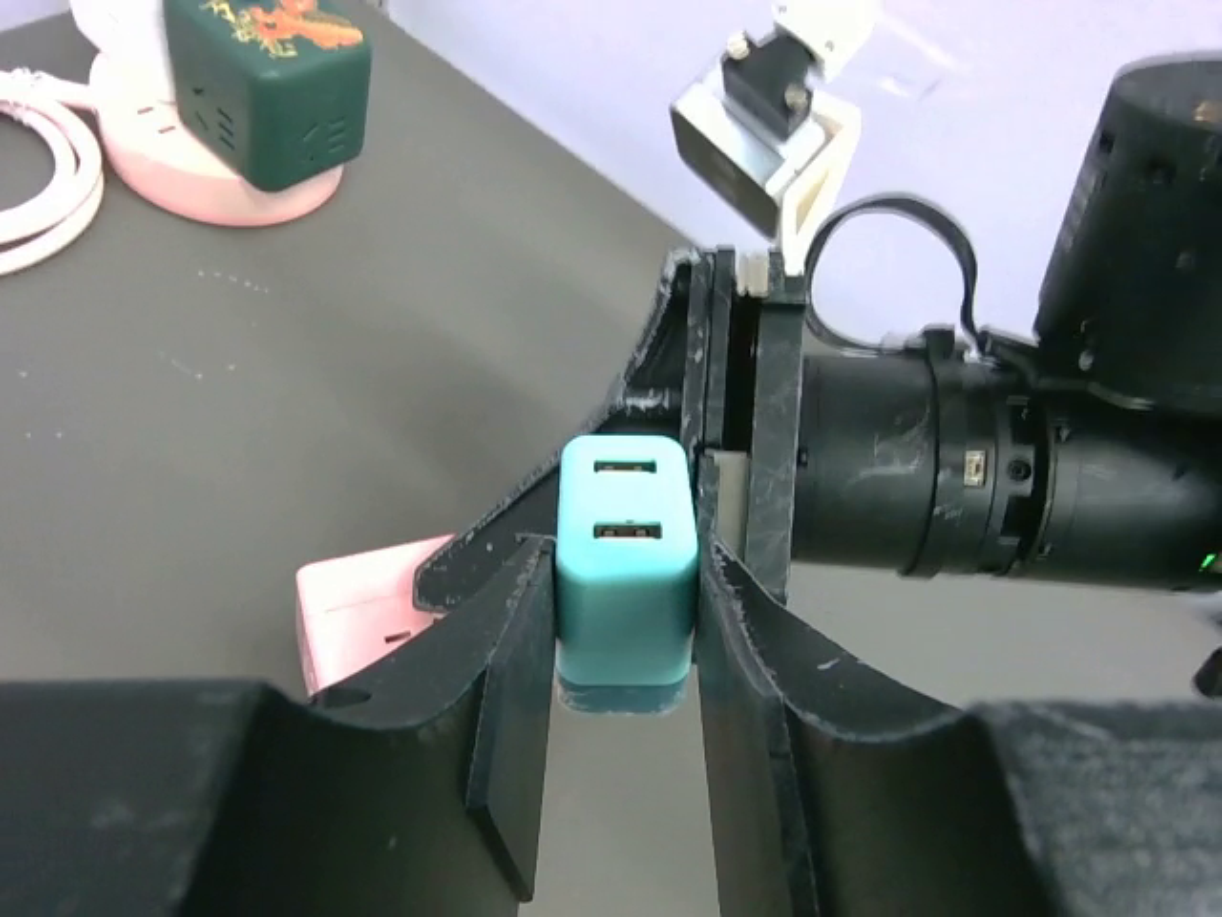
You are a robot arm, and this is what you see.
Input: Is `depth(the pink socket cube at 358,612) - depth(the teal USB plug)` negative or positive?
Output: positive
Input: Is a small rightward camera yaw a good way to centre the pink socket cube at 358,612?
Output: no
Input: Which side of the frame, left or right, would you cut away to lose the pink socket cube at 358,612 while keeping the teal USB plug?
Output: left
Input: Would the pink socket cube at 358,612 need a longer hook than the teal USB plug to pull it in to the camera?
Output: yes
